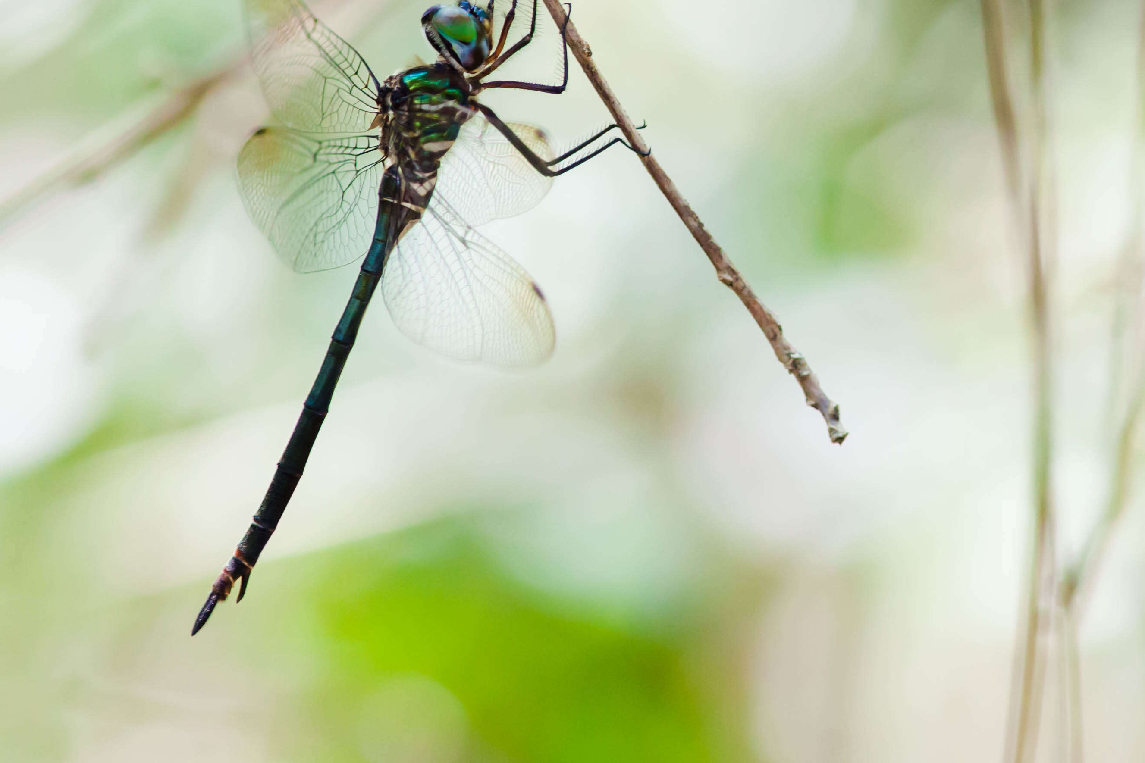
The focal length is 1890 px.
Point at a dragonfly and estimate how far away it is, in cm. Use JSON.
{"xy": [397, 193], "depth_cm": 24.2}
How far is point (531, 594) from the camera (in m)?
0.315
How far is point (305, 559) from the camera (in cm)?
33.5
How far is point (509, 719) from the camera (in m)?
0.317
